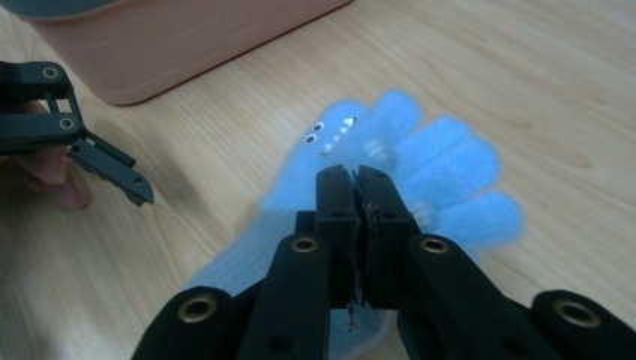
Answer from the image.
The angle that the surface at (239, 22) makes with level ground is 83 deg.
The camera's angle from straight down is 31 deg.
